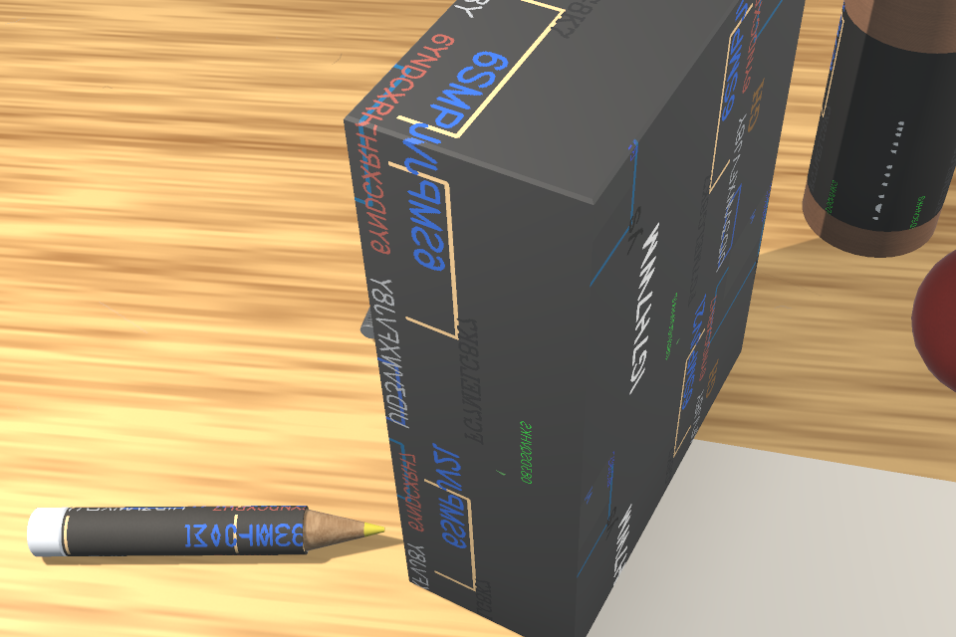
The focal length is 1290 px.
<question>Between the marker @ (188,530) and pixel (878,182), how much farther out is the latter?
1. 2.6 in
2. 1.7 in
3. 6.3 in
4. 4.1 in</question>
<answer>1</answer>
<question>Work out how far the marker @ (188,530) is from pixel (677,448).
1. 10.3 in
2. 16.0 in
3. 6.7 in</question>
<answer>3</answer>
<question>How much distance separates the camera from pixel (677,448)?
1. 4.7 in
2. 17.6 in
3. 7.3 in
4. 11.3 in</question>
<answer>2</answer>
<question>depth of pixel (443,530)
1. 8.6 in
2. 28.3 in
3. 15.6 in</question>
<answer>3</answer>
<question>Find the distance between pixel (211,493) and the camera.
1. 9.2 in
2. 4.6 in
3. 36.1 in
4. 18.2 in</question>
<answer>4</answer>
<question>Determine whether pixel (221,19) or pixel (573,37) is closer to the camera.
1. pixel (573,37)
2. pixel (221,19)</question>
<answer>1</answer>
